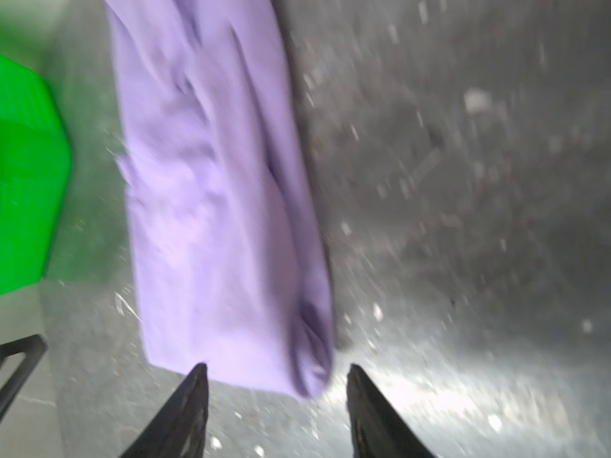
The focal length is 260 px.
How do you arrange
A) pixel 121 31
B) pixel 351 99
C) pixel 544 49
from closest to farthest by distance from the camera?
pixel 544 49 → pixel 351 99 → pixel 121 31

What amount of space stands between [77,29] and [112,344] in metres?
0.373

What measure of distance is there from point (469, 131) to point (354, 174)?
5.2 cm

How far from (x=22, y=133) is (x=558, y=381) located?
0.495 m

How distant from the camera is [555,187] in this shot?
0.355 ft

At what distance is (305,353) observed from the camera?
0.439 feet

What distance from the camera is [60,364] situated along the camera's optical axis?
1.348ft

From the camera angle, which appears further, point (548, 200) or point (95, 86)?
point (95, 86)

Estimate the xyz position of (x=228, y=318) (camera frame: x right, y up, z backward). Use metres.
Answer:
(-0.045, -0.049, -0.145)

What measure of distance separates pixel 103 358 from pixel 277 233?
0.351m

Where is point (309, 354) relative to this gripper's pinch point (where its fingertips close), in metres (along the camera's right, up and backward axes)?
(0.013, -0.011, -0.041)

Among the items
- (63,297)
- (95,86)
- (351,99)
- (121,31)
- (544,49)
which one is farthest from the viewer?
(63,297)

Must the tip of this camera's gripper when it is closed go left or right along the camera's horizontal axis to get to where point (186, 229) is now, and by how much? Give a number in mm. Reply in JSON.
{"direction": "left", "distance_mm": 75}

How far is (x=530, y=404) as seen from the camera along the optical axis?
0.378ft

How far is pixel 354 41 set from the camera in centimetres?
13.8

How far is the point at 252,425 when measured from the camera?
0.191 metres

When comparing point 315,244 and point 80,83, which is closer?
point 315,244

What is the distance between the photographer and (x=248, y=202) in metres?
0.134

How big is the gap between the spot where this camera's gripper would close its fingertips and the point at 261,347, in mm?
41

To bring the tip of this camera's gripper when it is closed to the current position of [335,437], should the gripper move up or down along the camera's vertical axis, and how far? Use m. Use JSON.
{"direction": "down", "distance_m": 0.068}

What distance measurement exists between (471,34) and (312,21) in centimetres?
8.1

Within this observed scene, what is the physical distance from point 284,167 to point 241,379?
0.117 meters

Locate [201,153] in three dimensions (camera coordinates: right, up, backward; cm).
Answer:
(-7.1, 4.8, -16.7)

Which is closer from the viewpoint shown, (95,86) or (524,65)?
(524,65)

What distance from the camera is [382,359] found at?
14.2cm

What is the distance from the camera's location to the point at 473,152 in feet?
0.390

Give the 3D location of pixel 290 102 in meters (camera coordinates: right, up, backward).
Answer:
(-0.010, 0.070, -0.152)
